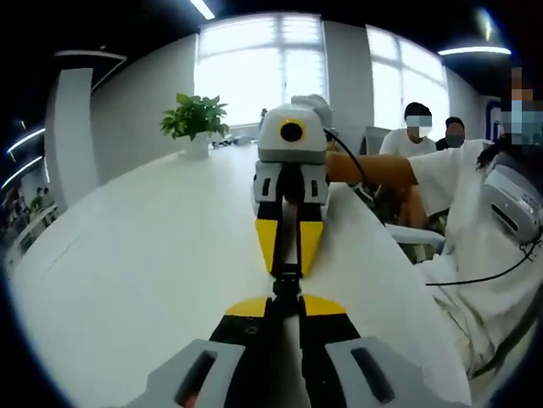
Check whether the camera can see a potted plant. (Y/N)
Answer:
Y.
